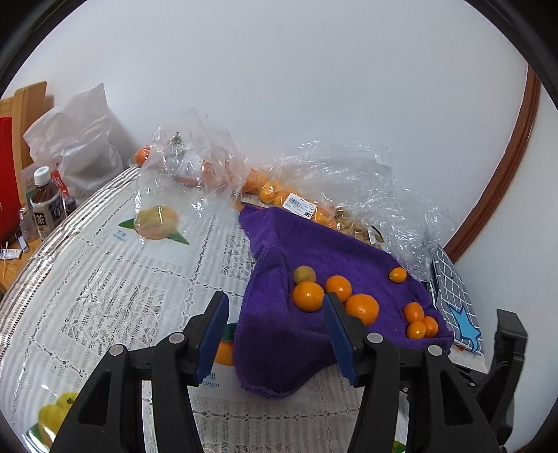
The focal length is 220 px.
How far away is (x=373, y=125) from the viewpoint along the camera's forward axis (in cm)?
40.0

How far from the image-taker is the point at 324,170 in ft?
1.430

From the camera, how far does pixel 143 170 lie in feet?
0.713

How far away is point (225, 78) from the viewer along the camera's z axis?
333mm

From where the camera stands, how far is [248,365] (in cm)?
14.2

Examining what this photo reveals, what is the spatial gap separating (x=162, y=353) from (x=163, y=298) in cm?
11.6

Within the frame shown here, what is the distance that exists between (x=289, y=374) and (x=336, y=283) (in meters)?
0.135

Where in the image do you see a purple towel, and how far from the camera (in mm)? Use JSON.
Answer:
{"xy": [314, 251], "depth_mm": 332}

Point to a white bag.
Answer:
(77, 139)

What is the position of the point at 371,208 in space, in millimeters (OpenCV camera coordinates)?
(209, -71, 432)

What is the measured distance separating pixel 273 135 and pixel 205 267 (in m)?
0.326

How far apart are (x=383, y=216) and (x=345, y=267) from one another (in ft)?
0.582

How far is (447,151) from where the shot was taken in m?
0.422

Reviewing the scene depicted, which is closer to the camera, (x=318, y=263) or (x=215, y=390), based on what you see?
(x=215, y=390)

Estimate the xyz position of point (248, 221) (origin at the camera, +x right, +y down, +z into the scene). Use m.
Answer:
(-0.040, -0.028, 0.306)

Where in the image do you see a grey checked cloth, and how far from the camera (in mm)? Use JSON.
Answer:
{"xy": [453, 289], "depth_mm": 427}

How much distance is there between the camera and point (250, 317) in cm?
16.9

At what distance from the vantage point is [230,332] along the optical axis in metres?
0.168

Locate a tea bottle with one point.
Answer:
(45, 202)

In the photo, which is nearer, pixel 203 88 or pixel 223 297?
pixel 223 297

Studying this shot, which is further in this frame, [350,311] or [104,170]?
[104,170]

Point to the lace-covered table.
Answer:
(105, 279)
